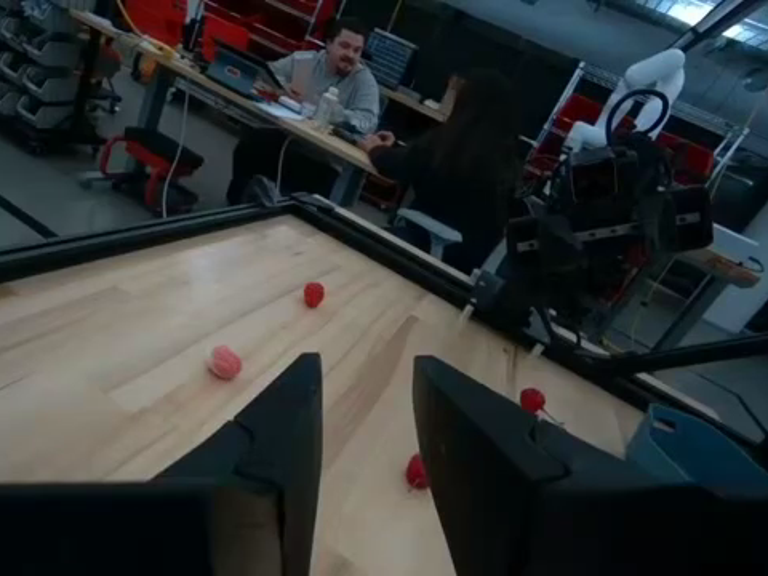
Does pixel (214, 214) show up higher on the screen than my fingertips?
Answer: yes
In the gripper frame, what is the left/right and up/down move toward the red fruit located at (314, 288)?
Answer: left 2 centimetres; down 13 centimetres
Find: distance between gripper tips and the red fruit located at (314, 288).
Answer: 44 centimetres
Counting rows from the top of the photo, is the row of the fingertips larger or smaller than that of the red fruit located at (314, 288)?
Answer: larger
